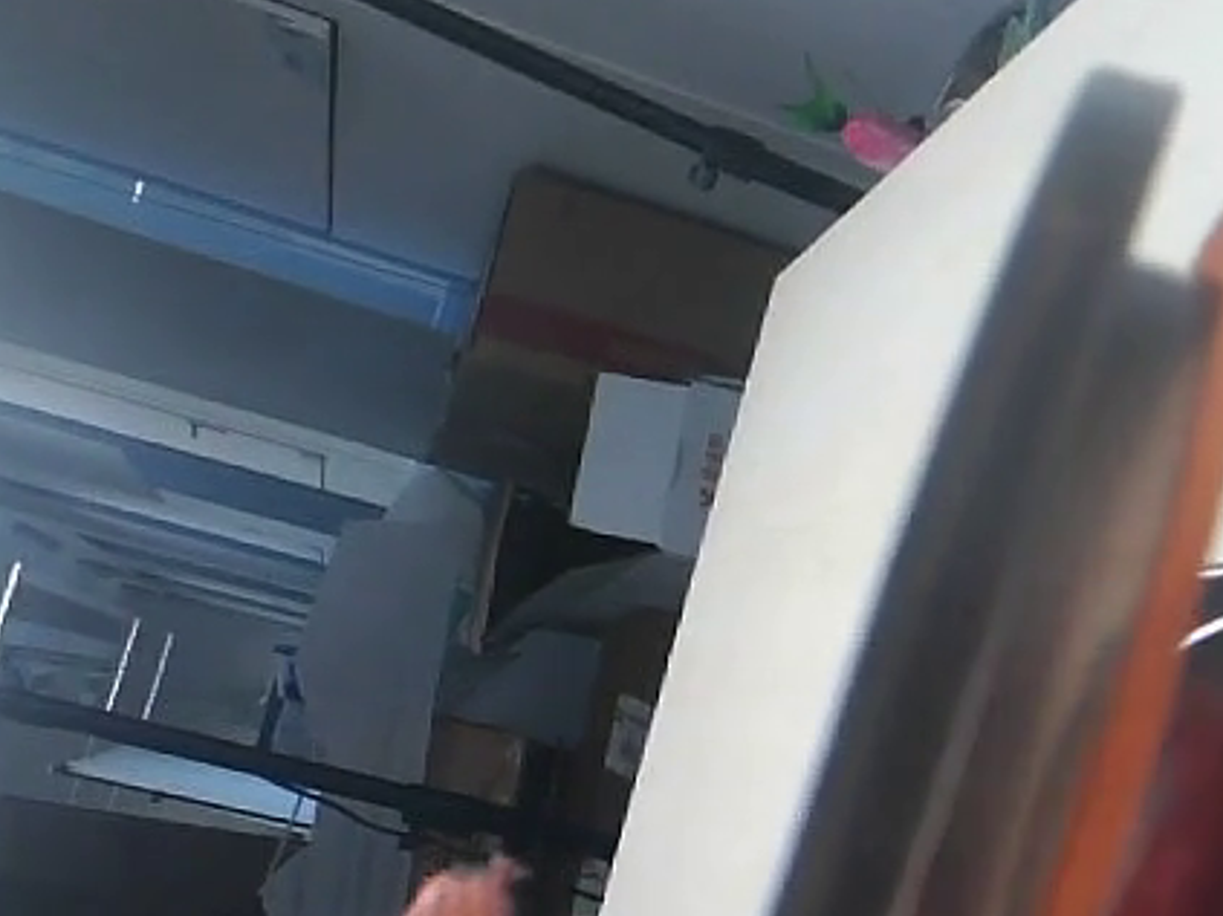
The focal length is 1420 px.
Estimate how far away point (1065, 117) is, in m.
0.568
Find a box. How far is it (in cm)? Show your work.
Location: (654, 455)
Edges: (637, 540), (670, 384)
Span in the image = √((670 - 637)² + (540 - 384)²) = 159 px
Actual span ≈ 19.5 cm
Depth = focal length × actual span / span in the image = 1420 × 19.5 / 159 = 174.2 cm
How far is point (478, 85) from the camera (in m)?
1.800
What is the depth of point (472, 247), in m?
2.223
